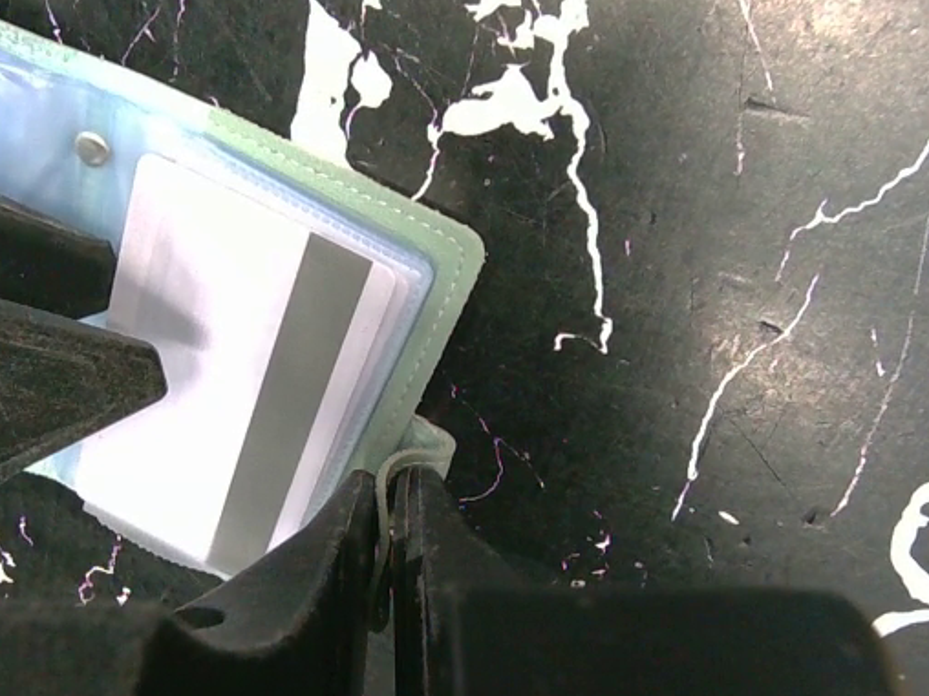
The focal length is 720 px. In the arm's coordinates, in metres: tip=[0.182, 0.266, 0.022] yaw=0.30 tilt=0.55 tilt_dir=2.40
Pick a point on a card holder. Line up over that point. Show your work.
Card holder: at (53, 128)
Where the gripper would land: (400, 463)
Gap right in the picture ≈ -0.068 m
Gap up in the picture ≈ 0.068 m
Picture right, in the arm's axes = (cos(yaw), sin(yaw)) = (cos(0.30), sin(0.30)) = (0.955, 0.296)
Picture up, in the arm's axes = (-sin(yaw), cos(yaw)) = (-0.296, 0.955)
Move = gap right × picture right + gap up × picture up = -0.068 × (0.955, 0.296) + 0.068 × (-0.296, 0.955) = (-0.085, 0.045) m
Goal = tip + move = (0.182, 0.266) + (-0.085, 0.045) = (0.097, 0.311) m
Length of the move = √((-0.085)² + 0.045²) = 0.096 m
Lined up to begin with (within 0.02 m)? 0.096 ≥ 0.02, so no
